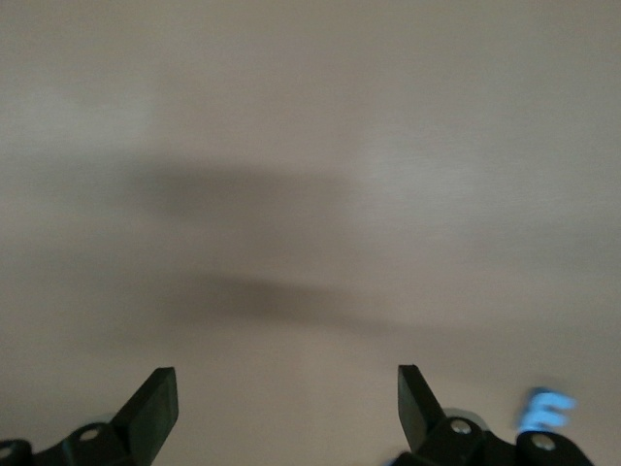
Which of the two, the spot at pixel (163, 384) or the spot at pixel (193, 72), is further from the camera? The spot at pixel (193, 72)
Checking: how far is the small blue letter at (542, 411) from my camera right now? 26.7 cm
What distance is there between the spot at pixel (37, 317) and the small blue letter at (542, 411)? 37.2 cm
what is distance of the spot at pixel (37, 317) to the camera 27.0 cm
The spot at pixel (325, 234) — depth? 25.7 cm
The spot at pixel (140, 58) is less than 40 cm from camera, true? Yes
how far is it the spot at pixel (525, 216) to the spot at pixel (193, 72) 24.1 cm
